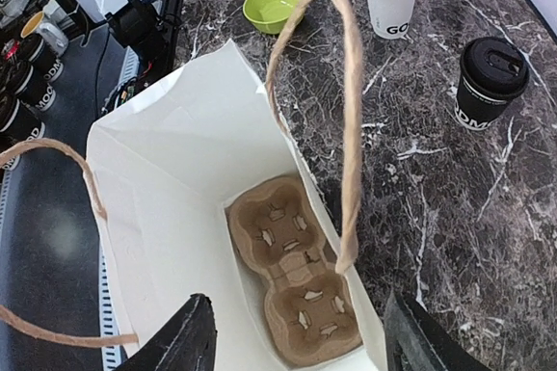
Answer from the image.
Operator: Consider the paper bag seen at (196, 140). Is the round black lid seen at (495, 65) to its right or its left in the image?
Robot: right
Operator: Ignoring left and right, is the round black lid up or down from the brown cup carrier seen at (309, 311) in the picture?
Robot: up
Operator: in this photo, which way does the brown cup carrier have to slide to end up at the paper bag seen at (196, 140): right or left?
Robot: left
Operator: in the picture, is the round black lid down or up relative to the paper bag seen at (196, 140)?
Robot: up
